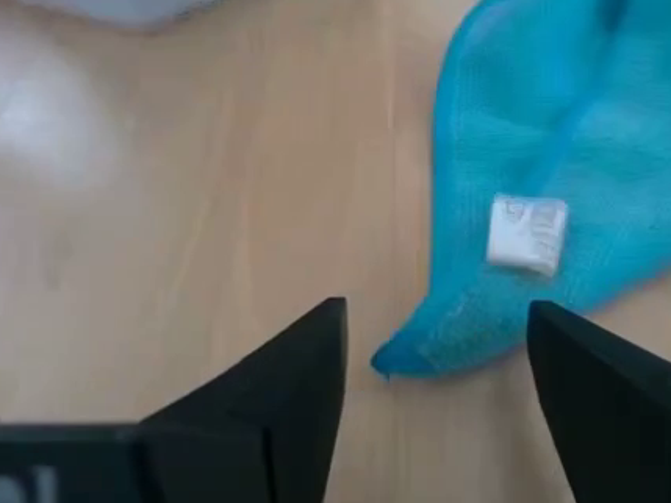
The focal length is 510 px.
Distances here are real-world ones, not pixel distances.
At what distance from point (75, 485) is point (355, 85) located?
0.532 ft

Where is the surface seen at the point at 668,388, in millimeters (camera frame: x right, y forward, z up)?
(45, 64, -19)

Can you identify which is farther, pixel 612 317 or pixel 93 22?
pixel 93 22

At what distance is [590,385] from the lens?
0.074 m

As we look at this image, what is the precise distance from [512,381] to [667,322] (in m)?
0.043

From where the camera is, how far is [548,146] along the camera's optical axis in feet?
0.448

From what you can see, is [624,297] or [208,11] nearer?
[624,297]

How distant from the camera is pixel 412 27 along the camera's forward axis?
0.634 ft

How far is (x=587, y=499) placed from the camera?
7.6 cm

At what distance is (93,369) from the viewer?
0.132 metres

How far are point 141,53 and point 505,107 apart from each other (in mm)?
142

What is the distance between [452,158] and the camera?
0.469 feet

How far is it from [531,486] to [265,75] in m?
0.156

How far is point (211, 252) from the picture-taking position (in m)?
0.147

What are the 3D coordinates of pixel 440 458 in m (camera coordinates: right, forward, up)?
(0.023, 0.109, -0.045)

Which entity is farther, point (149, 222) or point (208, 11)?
point (208, 11)

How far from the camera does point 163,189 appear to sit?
16.2cm

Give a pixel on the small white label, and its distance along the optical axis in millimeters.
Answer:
[526,233], 112 millimeters
